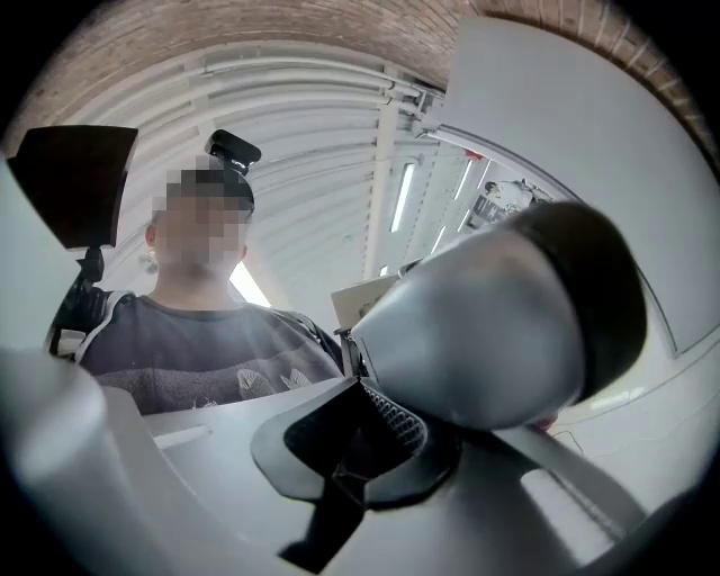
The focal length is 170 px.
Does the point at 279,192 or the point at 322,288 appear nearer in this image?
the point at 279,192

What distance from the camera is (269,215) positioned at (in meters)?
1.55

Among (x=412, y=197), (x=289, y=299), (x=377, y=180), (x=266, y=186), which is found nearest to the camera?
(x=266, y=186)

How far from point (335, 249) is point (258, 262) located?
1.19m

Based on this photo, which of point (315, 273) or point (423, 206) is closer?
point (315, 273)

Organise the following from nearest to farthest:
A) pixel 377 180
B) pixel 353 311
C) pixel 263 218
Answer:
pixel 353 311 < pixel 263 218 < pixel 377 180

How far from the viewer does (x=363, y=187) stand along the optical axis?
216.8 centimetres

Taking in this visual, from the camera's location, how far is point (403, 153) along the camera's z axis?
6.892 ft

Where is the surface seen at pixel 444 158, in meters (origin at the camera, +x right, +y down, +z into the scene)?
(1.668, -2.700, 2.680)

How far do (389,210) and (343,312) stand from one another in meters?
3.00

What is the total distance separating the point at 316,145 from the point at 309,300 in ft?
7.53

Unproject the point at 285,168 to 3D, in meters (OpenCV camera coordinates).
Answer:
(-0.733, -1.199, 1.341)

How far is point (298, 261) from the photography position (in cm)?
222.3

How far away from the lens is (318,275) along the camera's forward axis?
8.810 feet

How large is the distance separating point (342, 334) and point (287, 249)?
6.984ft

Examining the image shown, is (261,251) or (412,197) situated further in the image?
(412,197)

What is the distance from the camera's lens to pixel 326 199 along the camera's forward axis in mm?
1916

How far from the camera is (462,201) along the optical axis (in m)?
3.91

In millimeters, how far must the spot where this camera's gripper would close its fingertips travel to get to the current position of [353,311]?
46

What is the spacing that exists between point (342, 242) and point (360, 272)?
1.03m

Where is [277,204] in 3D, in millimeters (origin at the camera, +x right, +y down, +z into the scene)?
(-868, -915, 1536)

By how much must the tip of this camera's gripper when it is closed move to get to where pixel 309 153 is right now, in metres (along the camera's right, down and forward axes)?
(-0.513, -1.458, 1.290)

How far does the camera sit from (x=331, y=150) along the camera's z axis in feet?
4.96

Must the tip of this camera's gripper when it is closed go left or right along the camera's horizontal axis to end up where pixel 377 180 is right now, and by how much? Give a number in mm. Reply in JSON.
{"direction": "right", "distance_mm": 235}

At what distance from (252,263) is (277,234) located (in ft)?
1.43

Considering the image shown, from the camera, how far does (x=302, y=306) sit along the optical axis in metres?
2.85
